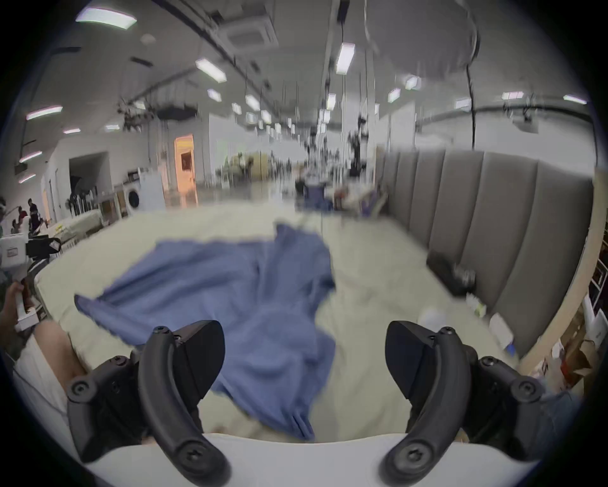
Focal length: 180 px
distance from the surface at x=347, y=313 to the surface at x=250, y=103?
27.7 feet

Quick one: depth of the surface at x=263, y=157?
22.8 feet

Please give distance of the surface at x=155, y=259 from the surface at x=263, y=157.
24.9 feet

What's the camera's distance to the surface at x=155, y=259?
1.5 feet

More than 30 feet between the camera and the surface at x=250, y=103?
no

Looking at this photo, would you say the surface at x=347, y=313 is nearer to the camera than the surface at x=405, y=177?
yes

